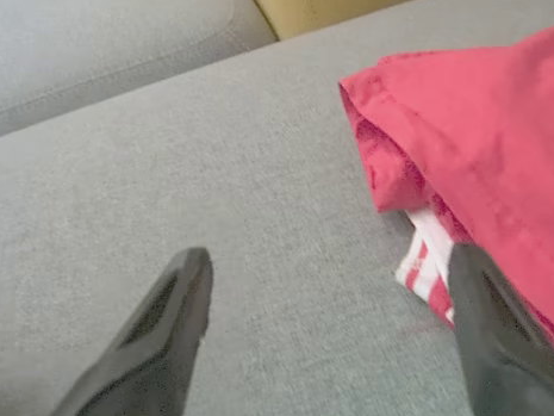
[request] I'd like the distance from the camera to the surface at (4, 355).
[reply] Around 25.2 centimetres.
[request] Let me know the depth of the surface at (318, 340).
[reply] Roughly 21.6 centimetres from the viewpoint.
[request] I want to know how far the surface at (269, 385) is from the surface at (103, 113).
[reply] 28.5 centimetres or so.
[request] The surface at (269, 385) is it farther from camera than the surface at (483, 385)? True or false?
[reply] True
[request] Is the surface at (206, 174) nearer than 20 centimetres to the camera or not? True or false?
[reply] False
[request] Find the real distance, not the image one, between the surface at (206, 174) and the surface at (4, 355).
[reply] Roughly 12.7 centimetres in a straight line.
